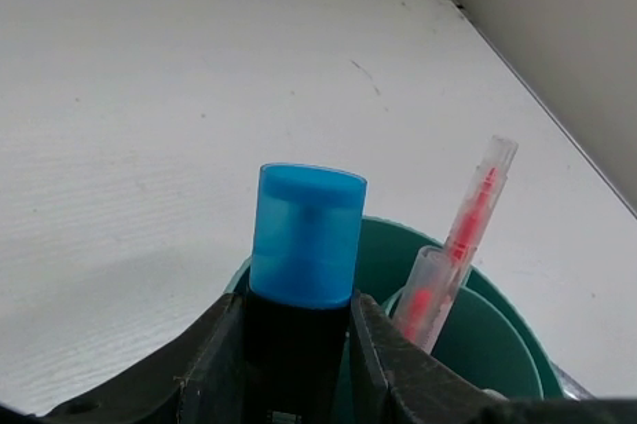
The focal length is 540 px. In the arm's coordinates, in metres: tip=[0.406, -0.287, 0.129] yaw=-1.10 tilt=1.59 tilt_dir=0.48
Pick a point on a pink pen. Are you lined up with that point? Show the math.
Pink pen: pixel (440, 271)
Going straight down, the gripper lands at: (299, 304)
Error right in the picture ≈ 0.039 m
Error up in the picture ≈ 0.014 m
Picture right, in the arm's axes = (cos(yaw), sin(yaw)) = (cos(-1.10), sin(-1.10)) = (0.454, -0.891)
Picture up, in the arm's axes = (-sin(yaw), cos(yaw)) = (0.891, 0.454)
Move = error right × picture right + error up × picture up = 0.039 × (0.454, -0.891) + 0.014 × (0.891, 0.454) = (0.030, -0.028) m
Target = tip + move = (0.406, -0.287) + (0.030, -0.028) = (0.436, -0.315) m
Distance to move = √(0.030² + (-0.028)²) = 0.041 m
Lined up (within 0.02 m)? 0.041 ≥ 0.02, so no
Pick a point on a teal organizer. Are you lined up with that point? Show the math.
Teal organizer: pixel (486, 342)
Going straight down, the gripper lands at: (299, 304)
Error right in the picture ≈ 0.074 m
Error up in the picture ≈ 0.011 m (measured parallel to the ground, though from here the point appears below the landing spot)
Picture right, in the arm's axes = (cos(yaw), sin(yaw)) = (cos(-1.10), sin(-1.10)) = (0.454, -0.891)
Picture up, in the arm's axes = (-sin(yaw), cos(yaw)) = (0.891, 0.454)
Move = error right × picture right + error up × picture up = 0.074 × (0.454, -0.891) + 0.011 × (0.891, 0.454) = (0.043, -0.061) m
Target = tip + move = (0.406, -0.287) + (0.043, -0.061) = (0.449, -0.348) m
Distance to move = √(0.043² + (-0.061)²) = 0.075 m
Lined up (within 0.02 m)? 0.075 ≥ 0.02, so no
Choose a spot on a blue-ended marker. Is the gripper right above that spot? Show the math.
Blue-ended marker: pixel (308, 214)
Going straight down, the gripper lands at: (299, 304)
Error right in the picture ≈ -0.013 m
Error up in the picture ≈ 0.002 m
Picture right, in the arm's axes = (cos(yaw), sin(yaw)) = (cos(-1.10), sin(-1.10)) = (0.454, -0.891)
Picture up, in the arm's axes = (-sin(yaw), cos(yaw)) = (0.891, 0.454)
Move = error right × picture right + error up × picture up = -0.013 × (0.454, -0.891) + 0.002 × (0.891, 0.454) = (-0.004, 0.012) m
Target = tip + move = (0.406, -0.287) + (-0.004, 0.012) = (0.402, -0.275) m
Distance to move = √((-0.004)² + 0.012²) = 0.013 m
Lined up (within 0.02 m)? 0.013 < 0.02, so yes
